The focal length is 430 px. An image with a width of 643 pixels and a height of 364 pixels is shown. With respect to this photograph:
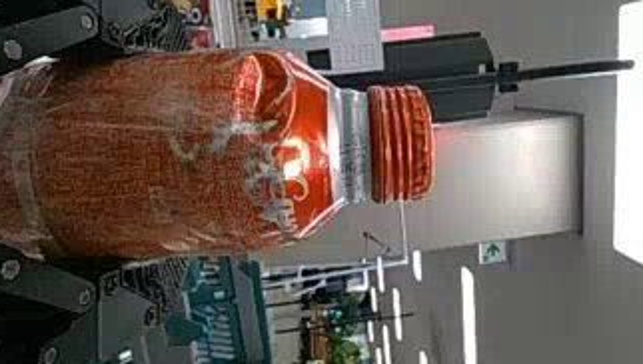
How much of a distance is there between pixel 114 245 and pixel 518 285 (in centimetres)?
374.9

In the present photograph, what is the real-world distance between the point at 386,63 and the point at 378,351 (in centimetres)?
632.5

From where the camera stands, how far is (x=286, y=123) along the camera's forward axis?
0.410ft

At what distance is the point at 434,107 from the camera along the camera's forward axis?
5.452 ft

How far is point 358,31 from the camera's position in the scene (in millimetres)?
1549

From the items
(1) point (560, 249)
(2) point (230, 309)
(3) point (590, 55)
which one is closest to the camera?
(2) point (230, 309)

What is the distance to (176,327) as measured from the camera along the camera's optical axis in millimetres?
351

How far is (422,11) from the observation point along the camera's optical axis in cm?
506.0

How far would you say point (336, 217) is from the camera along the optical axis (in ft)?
8.046

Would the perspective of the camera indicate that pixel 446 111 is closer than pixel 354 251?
Yes

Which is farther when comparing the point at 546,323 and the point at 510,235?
the point at 546,323

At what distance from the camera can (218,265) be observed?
25.78 inches

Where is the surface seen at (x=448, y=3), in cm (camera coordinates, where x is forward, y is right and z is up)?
(422.9, 129.2, 182.2)

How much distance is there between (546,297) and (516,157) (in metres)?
1.242

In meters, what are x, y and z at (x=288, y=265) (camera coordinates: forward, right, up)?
(2.497, -0.182, -0.466)

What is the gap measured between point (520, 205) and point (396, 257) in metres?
0.789

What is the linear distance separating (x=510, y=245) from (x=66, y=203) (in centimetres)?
376.2

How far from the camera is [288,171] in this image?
125 mm

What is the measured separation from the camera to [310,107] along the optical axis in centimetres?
13.1

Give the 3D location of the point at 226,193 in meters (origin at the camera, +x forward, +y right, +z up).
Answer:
(0.125, -0.027, -0.003)

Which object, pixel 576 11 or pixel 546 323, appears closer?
pixel 576 11

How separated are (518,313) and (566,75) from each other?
2.499 meters

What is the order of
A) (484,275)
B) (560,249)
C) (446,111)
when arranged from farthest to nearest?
1. (484,275)
2. (560,249)
3. (446,111)
